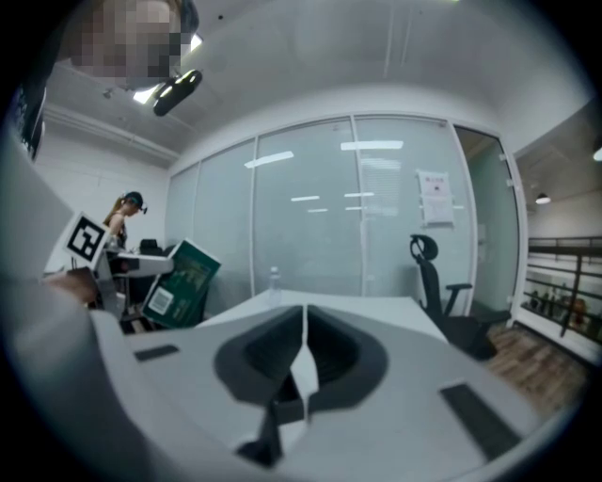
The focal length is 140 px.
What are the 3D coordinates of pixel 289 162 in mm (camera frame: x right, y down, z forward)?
(-154, -783, 1327)

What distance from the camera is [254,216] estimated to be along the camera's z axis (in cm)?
143.3

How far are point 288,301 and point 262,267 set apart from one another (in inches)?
25.90

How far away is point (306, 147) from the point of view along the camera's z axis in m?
1.276

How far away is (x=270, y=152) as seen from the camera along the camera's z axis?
1.402 m

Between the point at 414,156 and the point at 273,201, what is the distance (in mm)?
1403

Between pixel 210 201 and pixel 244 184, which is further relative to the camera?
pixel 210 201

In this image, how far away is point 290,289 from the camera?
1.295 metres

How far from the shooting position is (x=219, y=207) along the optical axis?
1.600m

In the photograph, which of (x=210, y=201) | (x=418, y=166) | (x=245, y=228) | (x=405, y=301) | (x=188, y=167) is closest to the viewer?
(x=405, y=301)

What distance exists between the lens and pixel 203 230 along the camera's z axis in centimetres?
168.9

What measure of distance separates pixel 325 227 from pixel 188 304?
1102mm

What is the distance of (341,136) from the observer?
1171mm

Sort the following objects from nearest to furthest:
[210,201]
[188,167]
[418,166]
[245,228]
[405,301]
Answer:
1. [405,301]
2. [418,166]
3. [245,228]
4. [210,201]
5. [188,167]

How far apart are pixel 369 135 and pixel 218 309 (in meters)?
2.646

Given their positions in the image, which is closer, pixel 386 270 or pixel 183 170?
pixel 386 270

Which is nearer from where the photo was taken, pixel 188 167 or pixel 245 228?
pixel 245 228

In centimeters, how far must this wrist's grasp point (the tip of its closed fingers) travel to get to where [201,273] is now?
21.1

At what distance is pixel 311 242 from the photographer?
1.240 meters

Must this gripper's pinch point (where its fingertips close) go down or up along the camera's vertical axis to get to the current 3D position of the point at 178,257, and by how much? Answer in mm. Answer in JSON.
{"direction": "up", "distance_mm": 23}

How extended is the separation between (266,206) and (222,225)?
659 millimetres

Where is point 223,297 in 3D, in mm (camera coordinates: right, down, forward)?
(-1020, 736, 1568)

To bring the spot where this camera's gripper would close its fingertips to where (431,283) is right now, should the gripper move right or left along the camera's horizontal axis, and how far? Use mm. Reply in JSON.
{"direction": "right", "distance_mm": 666}

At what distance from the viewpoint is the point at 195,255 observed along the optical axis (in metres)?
0.212

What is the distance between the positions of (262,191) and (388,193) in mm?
1193

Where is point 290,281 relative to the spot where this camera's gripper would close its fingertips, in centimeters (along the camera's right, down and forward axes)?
(-12.7, 33.7, 119.1)

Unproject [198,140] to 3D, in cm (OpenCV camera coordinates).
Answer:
(-193.8, -180.1, 190.3)
